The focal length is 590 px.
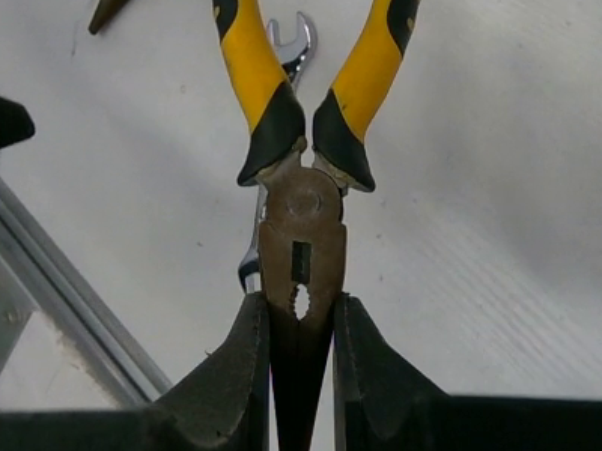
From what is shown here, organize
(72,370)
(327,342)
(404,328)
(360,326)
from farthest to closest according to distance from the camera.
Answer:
(72,370) > (404,328) > (327,342) > (360,326)

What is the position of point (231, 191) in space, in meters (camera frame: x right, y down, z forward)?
(-0.038, -0.019, 0.327)

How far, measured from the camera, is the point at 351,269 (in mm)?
295

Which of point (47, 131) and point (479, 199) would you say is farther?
point (47, 131)

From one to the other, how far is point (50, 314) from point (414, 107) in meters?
0.281

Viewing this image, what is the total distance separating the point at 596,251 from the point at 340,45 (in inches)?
5.93

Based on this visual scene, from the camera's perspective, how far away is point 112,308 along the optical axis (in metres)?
0.379

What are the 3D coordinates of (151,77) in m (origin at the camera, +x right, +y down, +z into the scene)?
(-0.089, -0.088, 0.350)

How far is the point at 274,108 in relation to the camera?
0.474 feet

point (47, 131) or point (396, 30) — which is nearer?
point (396, 30)

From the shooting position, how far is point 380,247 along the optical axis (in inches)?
11.29

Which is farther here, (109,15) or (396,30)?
(109,15)

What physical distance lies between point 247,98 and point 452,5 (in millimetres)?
155

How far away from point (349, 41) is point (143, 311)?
0.665ft

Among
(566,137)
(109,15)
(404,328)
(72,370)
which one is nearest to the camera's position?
(566,137)

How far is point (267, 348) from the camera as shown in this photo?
0.358 ft

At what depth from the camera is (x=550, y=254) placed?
0.818 feet

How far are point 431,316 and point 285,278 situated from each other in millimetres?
155

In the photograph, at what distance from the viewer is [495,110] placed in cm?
25.6

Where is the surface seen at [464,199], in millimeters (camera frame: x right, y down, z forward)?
(74, -12, 265)

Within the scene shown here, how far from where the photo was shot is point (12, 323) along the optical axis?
418 millimetres

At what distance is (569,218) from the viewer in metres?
0.245

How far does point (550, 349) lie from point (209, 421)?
0.708 feet
